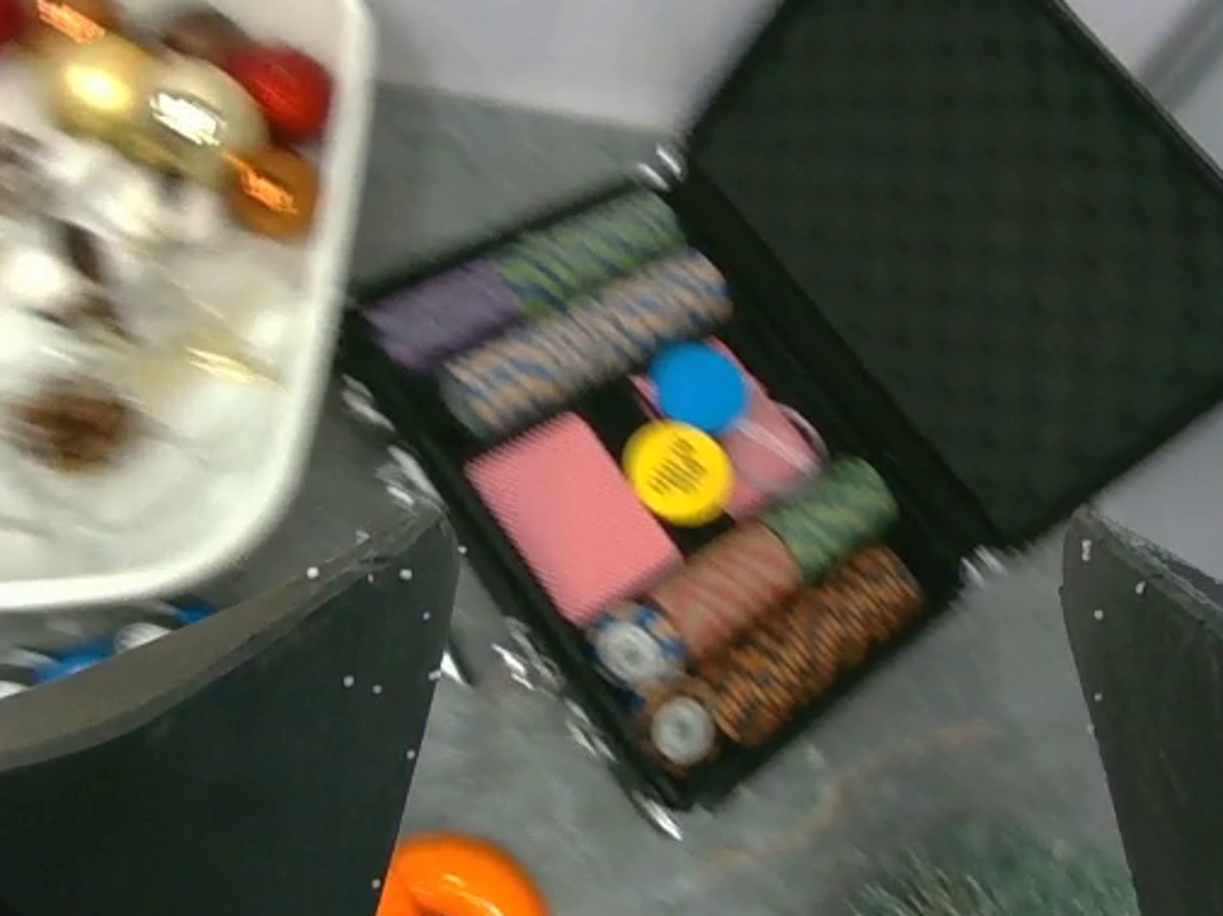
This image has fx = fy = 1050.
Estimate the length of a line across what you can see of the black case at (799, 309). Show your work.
Real size ≈ 29.0 cm
Endpoints: (673, 148), (996, 560)
Size in pixels = √((996 − 673)² + (560 − 148)²) = 524 px
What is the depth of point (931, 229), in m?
0.528
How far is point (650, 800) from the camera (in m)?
0.437
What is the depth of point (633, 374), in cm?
54.8
